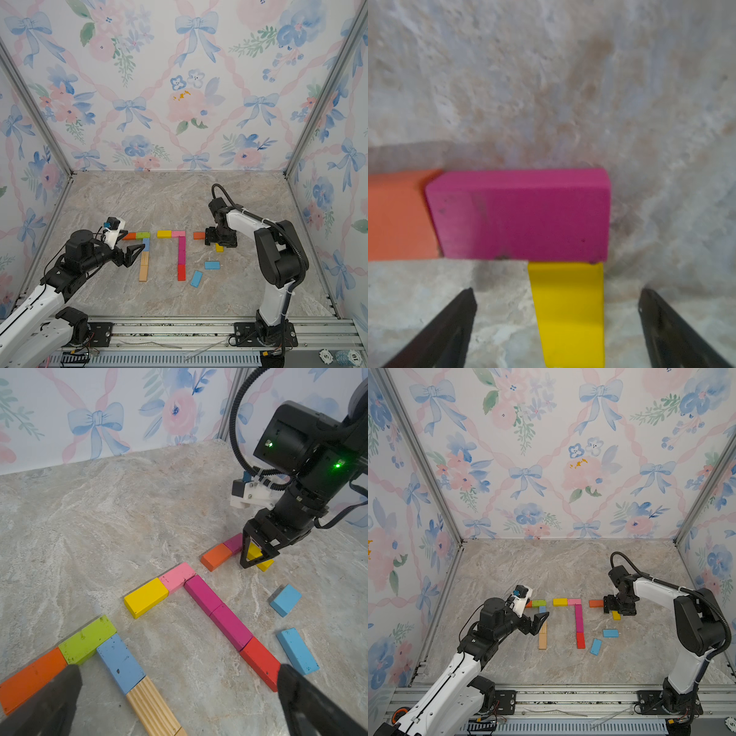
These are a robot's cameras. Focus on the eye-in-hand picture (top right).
Determine the left-right offset of the yellow stem block @ <569, 311> from the fingertips. Report lengths in centimeters. Reply in plain English.
That's 0.3 cm right.
how far is the yellow stem block @ <569, 311> off the gripper line vertically in the hand cam
Report lengths in centimeters. Reply in plain English.
Around 0.2 cm down, I think.
